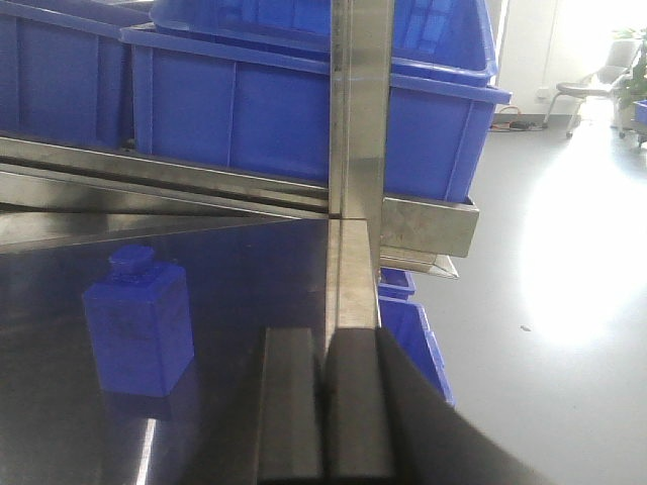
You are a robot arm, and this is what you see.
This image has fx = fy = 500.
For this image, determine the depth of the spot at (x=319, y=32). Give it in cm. Around 86.6cm.
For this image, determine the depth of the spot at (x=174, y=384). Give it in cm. Around 31.4cm.
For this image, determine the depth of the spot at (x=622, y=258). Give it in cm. Around 208.5cm.
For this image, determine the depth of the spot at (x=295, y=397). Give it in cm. Around 8.8cm.
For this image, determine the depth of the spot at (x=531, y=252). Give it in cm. Around 214.1cm.
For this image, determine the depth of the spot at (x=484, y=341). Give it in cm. Around 156.7cm.
